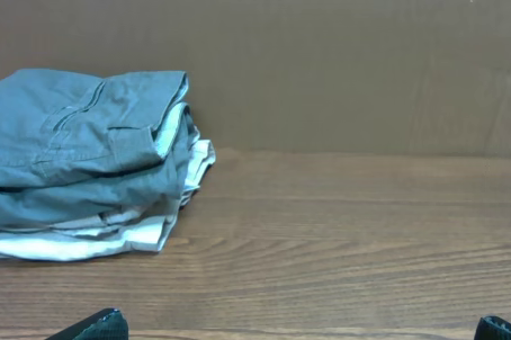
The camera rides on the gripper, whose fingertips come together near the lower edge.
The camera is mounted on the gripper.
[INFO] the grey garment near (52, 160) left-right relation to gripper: left
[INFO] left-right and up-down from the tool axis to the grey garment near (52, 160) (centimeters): left 23.3, down 4.2
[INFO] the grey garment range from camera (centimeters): 33.8
